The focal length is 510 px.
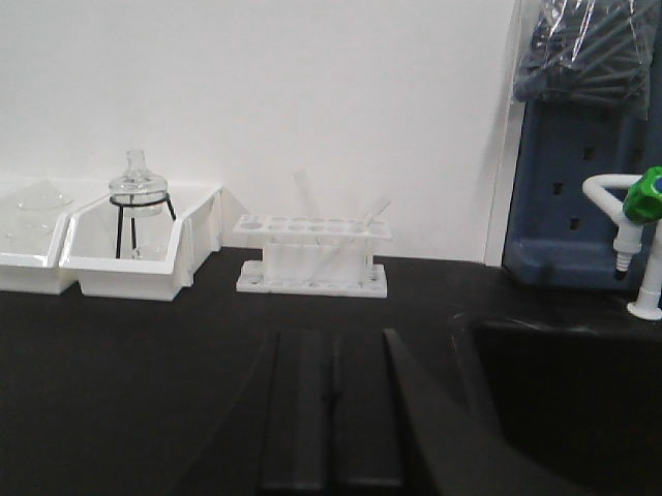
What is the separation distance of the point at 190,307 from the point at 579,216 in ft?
1.98

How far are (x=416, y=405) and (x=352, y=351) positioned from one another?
24 mm

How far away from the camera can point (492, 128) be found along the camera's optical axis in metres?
0.81

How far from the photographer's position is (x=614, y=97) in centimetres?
73.6

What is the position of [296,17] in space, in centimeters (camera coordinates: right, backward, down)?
(-5.0, -77.1, -32.1)

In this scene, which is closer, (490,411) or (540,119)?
(490,411)

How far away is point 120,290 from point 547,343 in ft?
1.89

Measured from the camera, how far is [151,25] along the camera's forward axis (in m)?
0.79

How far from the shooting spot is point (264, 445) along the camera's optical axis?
0.258 ft

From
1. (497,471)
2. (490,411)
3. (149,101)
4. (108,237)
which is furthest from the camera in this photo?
(149,101)

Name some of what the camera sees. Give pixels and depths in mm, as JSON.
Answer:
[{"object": "green-capped tap", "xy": [627, 237], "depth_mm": 670}]

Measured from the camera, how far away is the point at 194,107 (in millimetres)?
825

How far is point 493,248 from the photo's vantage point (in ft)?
2.82

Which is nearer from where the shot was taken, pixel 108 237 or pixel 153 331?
pixel 153 331

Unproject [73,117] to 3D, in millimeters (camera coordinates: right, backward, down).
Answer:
(-418, -843, -187)

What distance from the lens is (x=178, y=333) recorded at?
634mm

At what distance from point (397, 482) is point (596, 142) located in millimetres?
815

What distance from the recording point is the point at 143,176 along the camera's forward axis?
717 millimetres
